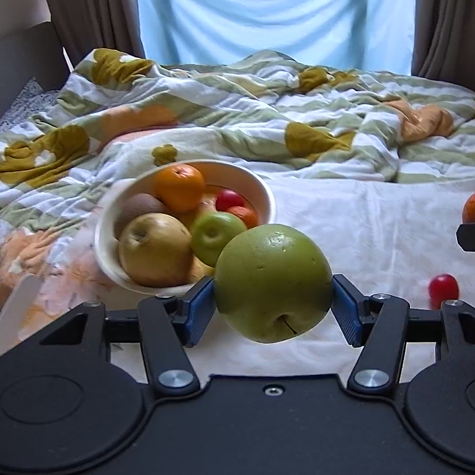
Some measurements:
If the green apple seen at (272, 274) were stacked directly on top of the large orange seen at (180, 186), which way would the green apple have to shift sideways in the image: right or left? left
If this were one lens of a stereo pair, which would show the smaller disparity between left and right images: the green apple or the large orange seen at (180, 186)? the large orange
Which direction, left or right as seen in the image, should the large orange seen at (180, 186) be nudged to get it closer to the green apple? right
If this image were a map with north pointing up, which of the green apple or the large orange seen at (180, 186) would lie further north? the large orange
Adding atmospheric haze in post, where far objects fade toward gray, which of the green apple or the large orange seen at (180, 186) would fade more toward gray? the large orange
